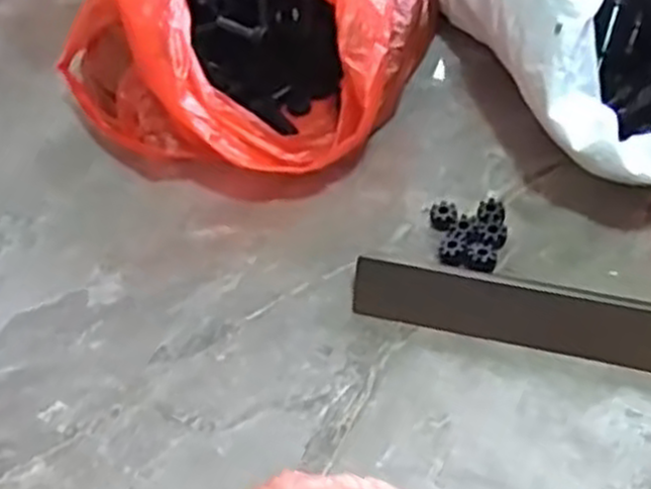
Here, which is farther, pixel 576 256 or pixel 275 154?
pixel 275 154

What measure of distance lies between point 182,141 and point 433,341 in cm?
24.4

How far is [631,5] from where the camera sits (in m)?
0.582

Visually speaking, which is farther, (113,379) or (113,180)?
(113,180)

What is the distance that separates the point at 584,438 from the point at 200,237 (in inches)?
11.73

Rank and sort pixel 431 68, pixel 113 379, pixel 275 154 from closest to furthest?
pixel 113 379
pixel 275 154
pixel 431 68

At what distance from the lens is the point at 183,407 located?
49.7 cm

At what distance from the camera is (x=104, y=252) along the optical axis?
23.39 inches

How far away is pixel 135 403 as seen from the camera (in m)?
0.503

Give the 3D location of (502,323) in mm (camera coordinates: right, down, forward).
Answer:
(111, 49, 490)

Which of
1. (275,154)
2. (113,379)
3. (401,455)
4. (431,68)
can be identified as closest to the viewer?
(401,455)

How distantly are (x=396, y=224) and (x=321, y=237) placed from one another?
0.052 metres

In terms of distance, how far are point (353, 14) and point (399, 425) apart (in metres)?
0.297

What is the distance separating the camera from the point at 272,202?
0.595 metres

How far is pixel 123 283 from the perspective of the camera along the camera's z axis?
56.8 cm

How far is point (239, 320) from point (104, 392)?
90 millimetres

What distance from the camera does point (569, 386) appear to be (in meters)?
0.459

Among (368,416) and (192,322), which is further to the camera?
(192,322)

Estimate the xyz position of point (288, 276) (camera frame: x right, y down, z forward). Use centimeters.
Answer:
(-2.2, 2.2, 54.8)

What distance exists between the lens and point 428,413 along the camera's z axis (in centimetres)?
46.2

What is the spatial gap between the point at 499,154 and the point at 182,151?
233 mm

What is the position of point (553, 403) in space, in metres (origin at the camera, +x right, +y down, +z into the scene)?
(0.133, 0.093, 0.454)

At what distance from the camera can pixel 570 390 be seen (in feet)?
1.500
